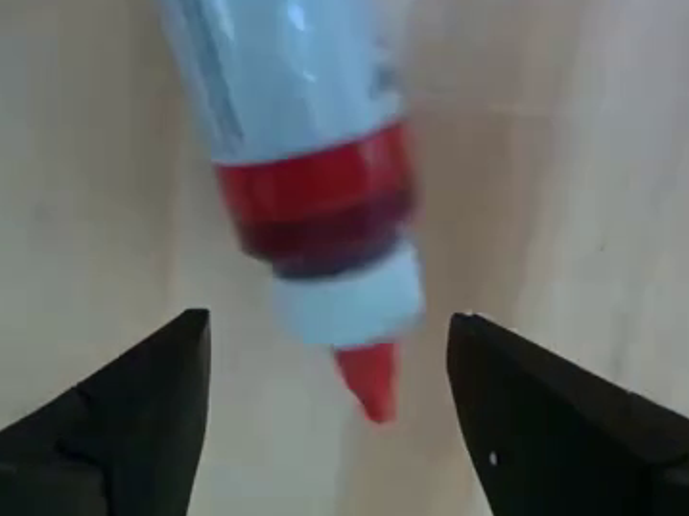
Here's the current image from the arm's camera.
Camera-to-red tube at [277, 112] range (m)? ~0.093 meters
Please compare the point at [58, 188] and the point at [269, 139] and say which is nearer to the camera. the point at [269, 139]
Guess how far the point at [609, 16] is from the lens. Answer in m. ~0.132 meters
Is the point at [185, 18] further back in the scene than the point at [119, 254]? no
